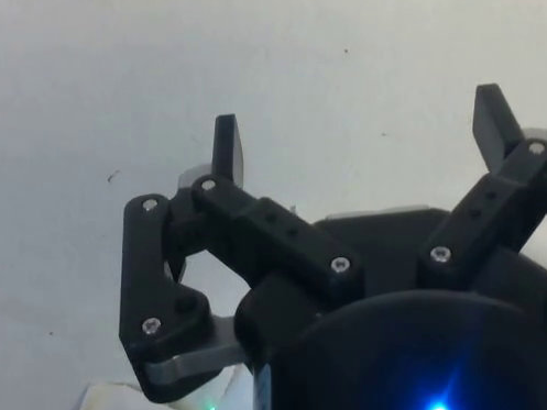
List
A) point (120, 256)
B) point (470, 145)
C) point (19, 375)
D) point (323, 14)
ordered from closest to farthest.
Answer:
point (323, 14), point (470, 145), point (120, 256), point (19, 375)

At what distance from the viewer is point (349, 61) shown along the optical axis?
0.499 meters

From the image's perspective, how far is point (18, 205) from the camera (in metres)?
0.565

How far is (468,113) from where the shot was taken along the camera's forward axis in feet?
1.752

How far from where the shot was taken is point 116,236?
596 millimetres

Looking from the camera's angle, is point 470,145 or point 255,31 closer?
point 255,31

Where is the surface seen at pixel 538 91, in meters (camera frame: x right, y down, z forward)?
(0.207, -0.088, 0.526)

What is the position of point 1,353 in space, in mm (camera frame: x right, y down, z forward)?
(-276, 151, 685)

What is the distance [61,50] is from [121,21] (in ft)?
0.163

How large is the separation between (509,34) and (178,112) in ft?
0.827

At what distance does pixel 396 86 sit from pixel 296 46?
0.085 m

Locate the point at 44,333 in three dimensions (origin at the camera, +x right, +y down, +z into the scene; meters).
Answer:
(-0.228, 0.128, 0.669)

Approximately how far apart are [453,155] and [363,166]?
0.075m

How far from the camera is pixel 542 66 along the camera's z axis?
0.513 metres

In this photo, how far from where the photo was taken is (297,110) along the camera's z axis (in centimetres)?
52.2

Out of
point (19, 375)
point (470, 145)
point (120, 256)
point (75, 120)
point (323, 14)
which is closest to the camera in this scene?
point (323, 14)

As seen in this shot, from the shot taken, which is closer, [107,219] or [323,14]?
[323,14]

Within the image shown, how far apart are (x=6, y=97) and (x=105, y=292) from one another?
21.6cm

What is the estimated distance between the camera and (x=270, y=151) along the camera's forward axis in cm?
54.5

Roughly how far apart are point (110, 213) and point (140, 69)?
0.467 ft

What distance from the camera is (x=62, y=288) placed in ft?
2.069

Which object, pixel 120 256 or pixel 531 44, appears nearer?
pixel 531 44

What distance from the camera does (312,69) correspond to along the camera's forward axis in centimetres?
50.1
